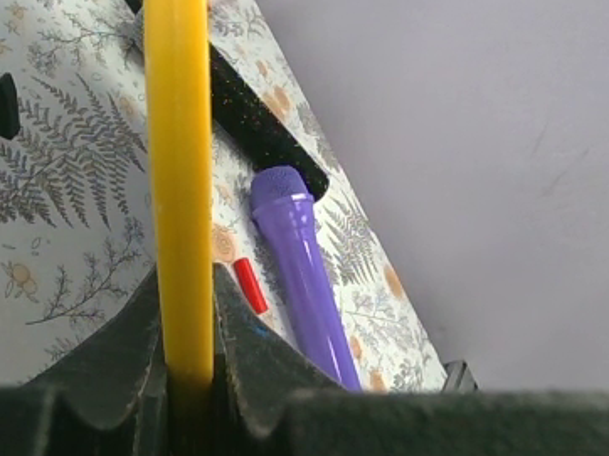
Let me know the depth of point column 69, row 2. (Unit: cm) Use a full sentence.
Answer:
From the viewpoint of this photo, point column 69, row 2 is 43.3 cm away.
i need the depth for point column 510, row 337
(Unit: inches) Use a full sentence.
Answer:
The distance from the camera to point column 510, row 337 is 31.8 in.
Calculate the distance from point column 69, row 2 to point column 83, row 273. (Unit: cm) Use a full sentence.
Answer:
The Euclidean distance from point column 69, row 2 to point column 83, row 273 measures 20.9 cm.
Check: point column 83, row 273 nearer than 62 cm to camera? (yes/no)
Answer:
Yes.
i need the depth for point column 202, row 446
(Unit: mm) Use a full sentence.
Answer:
The distance from the camera to point column 202, row 446 is 90 mm.
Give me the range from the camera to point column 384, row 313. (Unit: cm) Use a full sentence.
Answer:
Point column 384, row 313 is at a depth of 69.9 cm.
